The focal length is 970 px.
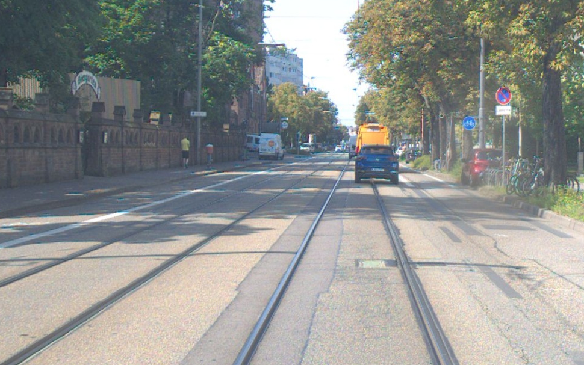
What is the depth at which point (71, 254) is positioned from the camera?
1398 cm

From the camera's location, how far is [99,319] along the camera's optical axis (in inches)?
353

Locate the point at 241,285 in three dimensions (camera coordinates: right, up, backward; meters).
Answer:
(-0.55, -1.09, -10.94)

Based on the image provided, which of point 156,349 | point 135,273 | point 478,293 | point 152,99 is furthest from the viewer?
point 152,99

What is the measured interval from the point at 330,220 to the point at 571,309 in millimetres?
11263

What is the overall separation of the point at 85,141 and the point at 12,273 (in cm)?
2887

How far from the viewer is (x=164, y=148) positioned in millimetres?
52662

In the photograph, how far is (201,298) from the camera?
991 cm

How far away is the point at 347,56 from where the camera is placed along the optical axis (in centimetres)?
7887

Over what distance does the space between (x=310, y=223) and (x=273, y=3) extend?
2054 inches

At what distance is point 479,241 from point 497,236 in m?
1.49

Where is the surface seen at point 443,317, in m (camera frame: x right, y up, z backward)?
(1.39, -1.19, -8.91)

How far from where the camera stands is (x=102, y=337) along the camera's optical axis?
26.2 feet

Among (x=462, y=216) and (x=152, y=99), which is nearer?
(x=462, y=216)

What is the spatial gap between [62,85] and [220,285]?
3261 centimetres

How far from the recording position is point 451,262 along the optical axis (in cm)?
1309

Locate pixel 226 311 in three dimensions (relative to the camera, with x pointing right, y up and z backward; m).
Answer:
(-0.60, -1.15, -9.24)

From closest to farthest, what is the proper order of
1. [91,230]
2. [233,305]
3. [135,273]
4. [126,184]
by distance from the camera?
[233,305], [135,273], [91,230], [126,184]

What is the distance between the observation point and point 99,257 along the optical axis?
13.5m

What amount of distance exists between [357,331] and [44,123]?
87.6ft

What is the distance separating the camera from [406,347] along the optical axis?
745cm

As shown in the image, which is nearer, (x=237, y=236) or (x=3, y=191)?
(x=237, y=236)

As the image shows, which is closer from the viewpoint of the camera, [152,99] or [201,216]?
[201,216]
